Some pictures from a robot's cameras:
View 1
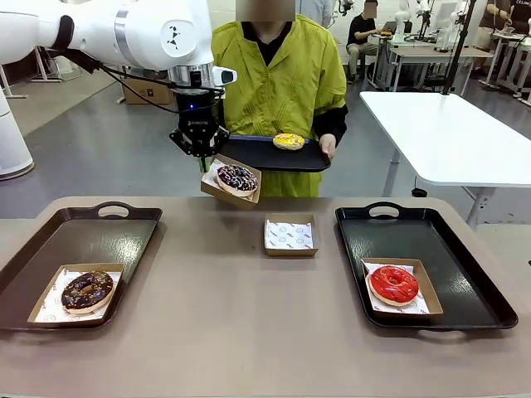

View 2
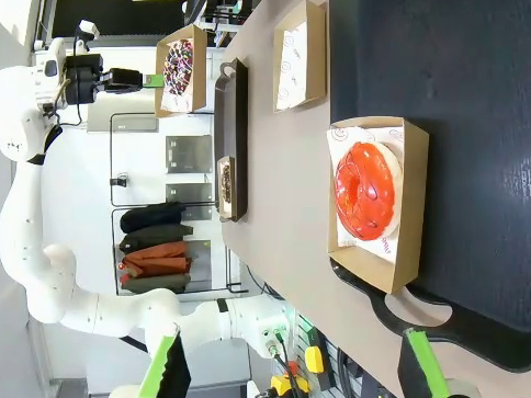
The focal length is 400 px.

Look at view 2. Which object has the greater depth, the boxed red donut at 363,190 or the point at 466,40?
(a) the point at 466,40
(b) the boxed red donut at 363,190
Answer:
b
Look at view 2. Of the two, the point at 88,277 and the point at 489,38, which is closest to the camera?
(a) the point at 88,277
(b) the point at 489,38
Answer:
b
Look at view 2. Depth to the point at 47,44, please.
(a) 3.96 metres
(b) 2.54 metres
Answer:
a
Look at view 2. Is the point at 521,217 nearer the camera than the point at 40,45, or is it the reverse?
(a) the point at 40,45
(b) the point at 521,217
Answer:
b
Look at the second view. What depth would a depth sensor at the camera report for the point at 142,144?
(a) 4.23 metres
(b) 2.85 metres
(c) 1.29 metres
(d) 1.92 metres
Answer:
a
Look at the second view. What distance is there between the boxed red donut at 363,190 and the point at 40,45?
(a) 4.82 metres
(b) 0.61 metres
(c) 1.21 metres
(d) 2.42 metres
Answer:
a
